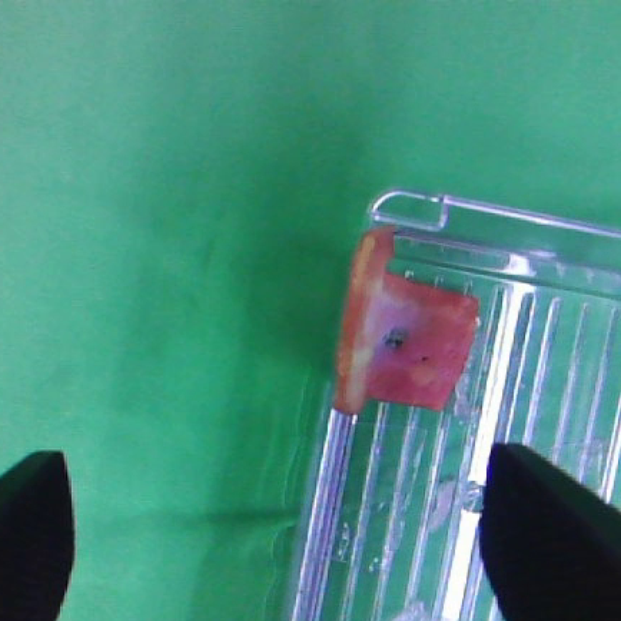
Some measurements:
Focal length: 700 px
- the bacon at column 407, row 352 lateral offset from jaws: 47 millimetres to the right
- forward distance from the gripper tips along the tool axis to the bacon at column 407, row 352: 121 millimetres
